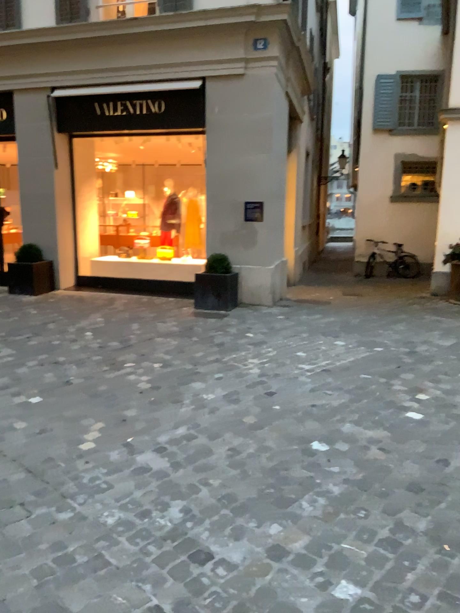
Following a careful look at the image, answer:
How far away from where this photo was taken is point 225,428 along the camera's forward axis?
10.4 ft

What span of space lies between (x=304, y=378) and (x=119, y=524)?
86.8 inches

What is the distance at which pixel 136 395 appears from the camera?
3707 millimetres

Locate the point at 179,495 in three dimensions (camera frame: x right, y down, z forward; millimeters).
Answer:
(-233, 924, 2414)

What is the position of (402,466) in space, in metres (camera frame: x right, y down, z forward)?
(0.91, 0.87, 2.68)

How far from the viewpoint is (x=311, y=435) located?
3053mm

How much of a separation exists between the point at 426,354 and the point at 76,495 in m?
3.59

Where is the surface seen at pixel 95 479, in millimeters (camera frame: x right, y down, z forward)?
(-666, 897, 2562)

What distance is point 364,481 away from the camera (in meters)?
2.54

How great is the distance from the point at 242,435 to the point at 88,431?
0.93 metres

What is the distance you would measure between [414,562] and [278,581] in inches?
21.3

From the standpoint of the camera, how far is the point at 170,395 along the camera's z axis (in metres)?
3.71

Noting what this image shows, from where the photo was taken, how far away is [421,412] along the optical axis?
340cm

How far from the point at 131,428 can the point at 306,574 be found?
5.06 feet

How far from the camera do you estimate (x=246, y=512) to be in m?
2.28

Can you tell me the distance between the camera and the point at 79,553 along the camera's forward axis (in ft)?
6.61

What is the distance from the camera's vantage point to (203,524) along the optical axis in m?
2.19
